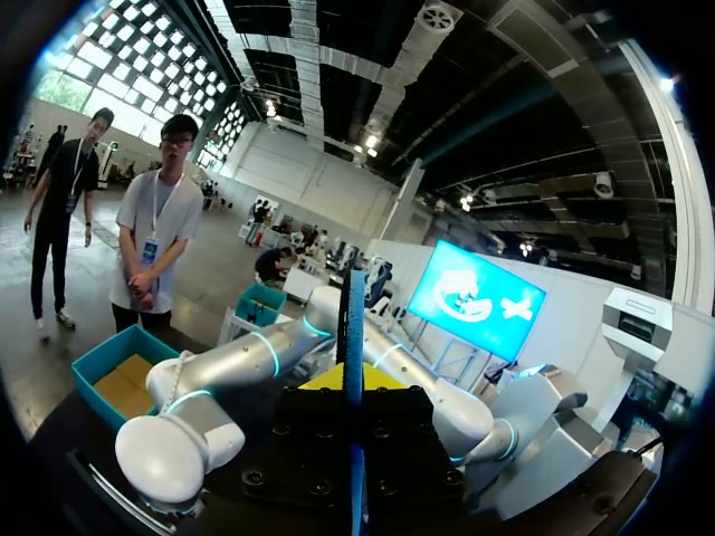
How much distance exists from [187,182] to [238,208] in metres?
7.909

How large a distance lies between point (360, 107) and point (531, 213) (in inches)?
218.61

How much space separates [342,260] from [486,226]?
5154mm

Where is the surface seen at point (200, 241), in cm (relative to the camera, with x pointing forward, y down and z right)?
(481.7, -77.1, -377.6)

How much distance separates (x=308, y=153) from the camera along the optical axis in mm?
7859

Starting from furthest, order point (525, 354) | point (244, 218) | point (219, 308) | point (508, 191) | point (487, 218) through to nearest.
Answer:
point (244, 218) > point (487, 218) > point (508, 191) > point (219, 308) > point (525, 354)

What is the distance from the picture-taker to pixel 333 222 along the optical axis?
26.361 ft

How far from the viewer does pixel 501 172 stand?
4573 millimetres

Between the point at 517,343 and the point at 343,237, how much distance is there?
275.20 inches

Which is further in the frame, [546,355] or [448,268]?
[546,355]

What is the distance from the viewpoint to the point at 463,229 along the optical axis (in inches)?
301.75

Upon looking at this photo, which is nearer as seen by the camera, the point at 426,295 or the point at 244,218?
the point at 426,295

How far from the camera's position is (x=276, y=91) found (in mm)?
5617

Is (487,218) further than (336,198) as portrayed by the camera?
No

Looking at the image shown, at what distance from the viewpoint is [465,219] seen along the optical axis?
755.3 cm

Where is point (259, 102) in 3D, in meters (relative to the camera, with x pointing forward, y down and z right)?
(6.676, -6.505, -3.650)

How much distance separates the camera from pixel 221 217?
758.4 centimetres

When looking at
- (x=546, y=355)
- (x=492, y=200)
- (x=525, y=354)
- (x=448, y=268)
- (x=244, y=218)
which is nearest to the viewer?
(x=448, y=268)

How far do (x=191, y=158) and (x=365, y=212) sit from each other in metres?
6.666

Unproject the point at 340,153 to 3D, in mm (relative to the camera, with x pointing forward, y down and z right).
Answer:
(7857, -4390, -577)

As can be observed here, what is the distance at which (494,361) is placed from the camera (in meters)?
2.546

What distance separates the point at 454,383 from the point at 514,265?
208.9cm

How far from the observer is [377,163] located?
7.826 metres
